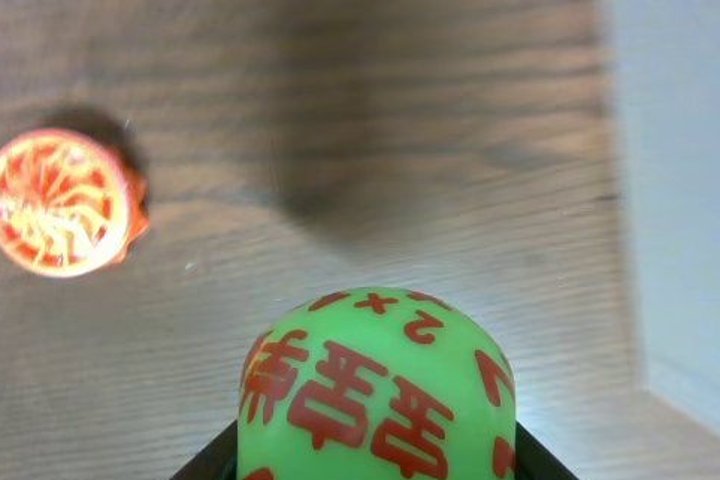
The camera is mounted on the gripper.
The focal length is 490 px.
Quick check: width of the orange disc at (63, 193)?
5.6 cm
